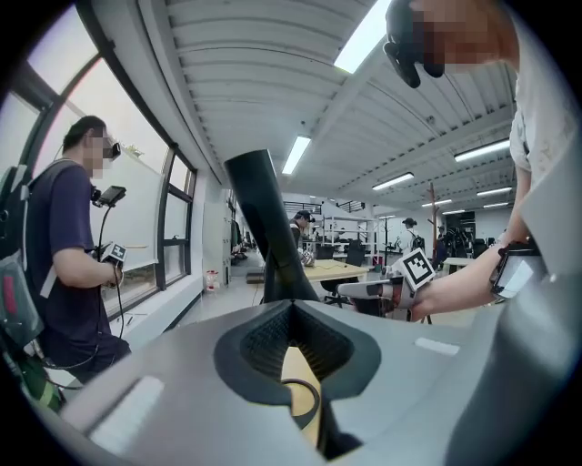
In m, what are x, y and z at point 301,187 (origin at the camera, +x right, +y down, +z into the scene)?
(0.413, -1.481, 4.262)

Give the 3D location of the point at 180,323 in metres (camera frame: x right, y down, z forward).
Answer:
(-1.426, 1.183, 1.348)

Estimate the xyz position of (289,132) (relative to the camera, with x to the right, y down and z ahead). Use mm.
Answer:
(18, -1670, 1957)

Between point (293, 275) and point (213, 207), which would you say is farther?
point (213, 207)

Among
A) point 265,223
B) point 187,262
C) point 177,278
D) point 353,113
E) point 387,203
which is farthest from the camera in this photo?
point 387,203

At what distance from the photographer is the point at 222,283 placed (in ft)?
8.28

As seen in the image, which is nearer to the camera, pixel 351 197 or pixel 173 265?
pixel 173 265

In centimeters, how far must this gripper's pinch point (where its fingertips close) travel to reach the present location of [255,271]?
382.4

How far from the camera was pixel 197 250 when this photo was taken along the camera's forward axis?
7.865ft

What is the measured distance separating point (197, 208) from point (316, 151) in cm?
260.9

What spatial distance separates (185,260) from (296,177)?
3379 mm

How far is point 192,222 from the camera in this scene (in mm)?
2395

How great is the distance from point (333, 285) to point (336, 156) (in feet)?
8.21

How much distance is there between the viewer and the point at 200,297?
2.20m

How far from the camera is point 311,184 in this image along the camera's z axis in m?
4.17

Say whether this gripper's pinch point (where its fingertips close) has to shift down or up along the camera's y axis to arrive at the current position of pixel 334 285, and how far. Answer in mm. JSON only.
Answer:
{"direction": "down", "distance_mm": 718}

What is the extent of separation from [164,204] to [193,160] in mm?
1137

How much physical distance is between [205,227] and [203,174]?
113.2 cm

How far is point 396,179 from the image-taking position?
2.56 m

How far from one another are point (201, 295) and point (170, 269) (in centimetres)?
73.5

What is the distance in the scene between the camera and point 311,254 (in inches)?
78.03

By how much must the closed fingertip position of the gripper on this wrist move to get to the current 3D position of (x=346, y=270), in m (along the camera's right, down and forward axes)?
(0.753, 0.425, 1.576)

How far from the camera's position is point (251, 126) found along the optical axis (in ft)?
5.92

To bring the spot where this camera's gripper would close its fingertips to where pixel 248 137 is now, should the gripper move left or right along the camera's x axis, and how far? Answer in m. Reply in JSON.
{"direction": "left", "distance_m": 0.699}

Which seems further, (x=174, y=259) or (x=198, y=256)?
(x=198, y=256)

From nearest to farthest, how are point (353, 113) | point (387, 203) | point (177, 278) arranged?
point (353, 113) → point (177, 278) → point (387, 203)

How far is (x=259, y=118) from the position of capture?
5.394 feet
